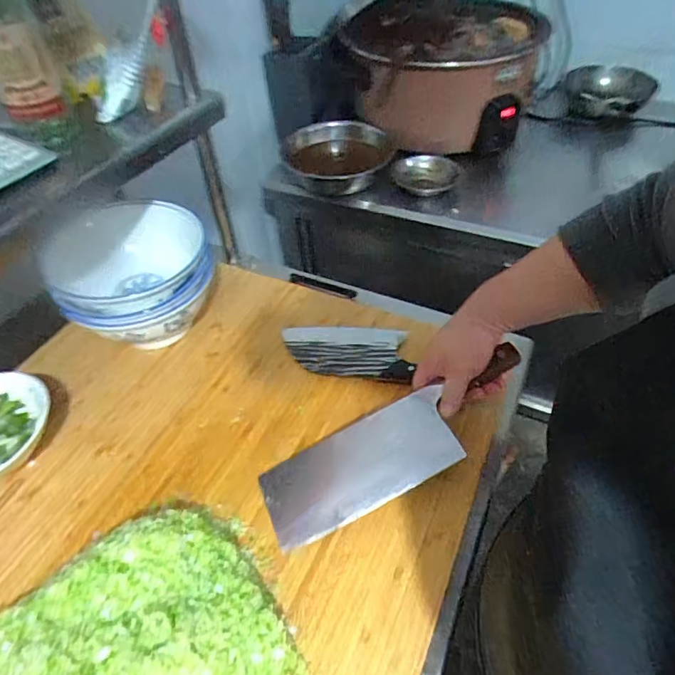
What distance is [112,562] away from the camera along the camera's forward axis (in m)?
0.448

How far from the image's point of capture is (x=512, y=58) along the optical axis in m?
1.003

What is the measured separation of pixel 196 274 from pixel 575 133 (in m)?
1.002

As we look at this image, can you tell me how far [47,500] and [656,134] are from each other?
4.953ft

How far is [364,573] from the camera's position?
0.496 m

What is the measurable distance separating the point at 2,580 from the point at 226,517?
0.775 feet

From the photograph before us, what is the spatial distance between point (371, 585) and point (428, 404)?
7.99 inches

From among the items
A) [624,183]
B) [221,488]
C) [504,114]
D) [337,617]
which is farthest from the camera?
[624,183]

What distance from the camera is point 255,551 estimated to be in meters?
0.508

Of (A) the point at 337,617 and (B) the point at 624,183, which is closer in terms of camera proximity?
(A) the point at 337,617

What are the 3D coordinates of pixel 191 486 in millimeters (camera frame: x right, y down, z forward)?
(-171, 175, 565)

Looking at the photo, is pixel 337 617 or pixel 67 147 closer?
pixel 337 617

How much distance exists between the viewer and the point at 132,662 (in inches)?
15.30

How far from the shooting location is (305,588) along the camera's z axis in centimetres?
48.5

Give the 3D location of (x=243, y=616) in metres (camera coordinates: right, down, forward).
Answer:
(-0.085, 0.250, 0.432)

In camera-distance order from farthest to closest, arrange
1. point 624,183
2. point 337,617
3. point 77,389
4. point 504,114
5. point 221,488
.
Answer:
point 624,183, point 504,114, point 77,389, point 221,488, point 337,617

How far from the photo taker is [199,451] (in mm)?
594

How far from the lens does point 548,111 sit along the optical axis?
134.9 centimetres

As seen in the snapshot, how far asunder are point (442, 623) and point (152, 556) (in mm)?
291

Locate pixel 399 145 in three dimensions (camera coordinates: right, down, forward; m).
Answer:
(0.158, -0.487, 1.222)

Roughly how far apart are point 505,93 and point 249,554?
1.067 m

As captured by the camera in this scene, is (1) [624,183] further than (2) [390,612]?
Yes

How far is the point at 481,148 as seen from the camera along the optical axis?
45.92 inches
